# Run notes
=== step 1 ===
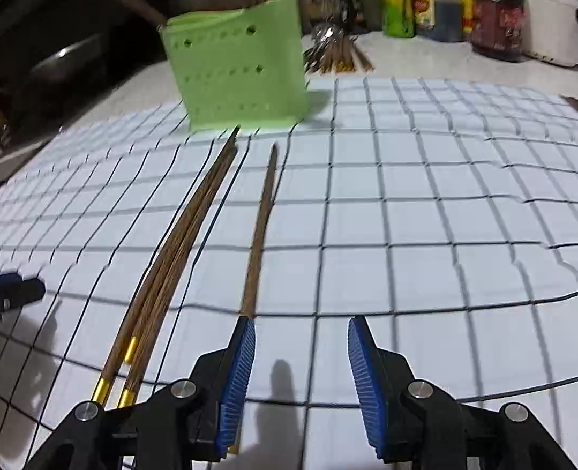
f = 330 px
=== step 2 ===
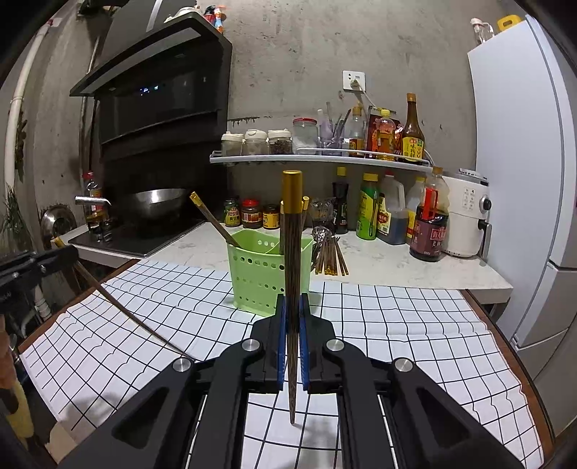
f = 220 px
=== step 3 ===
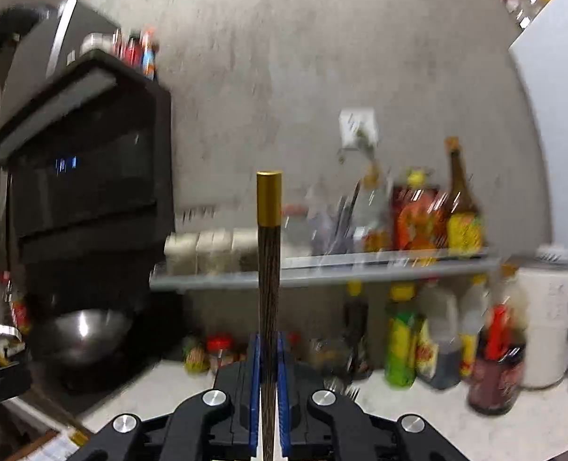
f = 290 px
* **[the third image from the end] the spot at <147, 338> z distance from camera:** 16.7 cm
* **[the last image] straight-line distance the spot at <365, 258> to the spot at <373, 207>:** 11.6 cm
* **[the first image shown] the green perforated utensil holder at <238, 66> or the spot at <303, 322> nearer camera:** the spot at <303, 322>
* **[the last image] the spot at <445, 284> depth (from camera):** 58.5 cm
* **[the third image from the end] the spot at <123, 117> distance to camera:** 48.4 cm
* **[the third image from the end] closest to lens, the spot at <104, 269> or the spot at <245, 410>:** the spot at <245, 410>
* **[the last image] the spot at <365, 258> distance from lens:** 57.4 cm
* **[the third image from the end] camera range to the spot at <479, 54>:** 51.0 cm
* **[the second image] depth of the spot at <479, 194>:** 52.3 cm
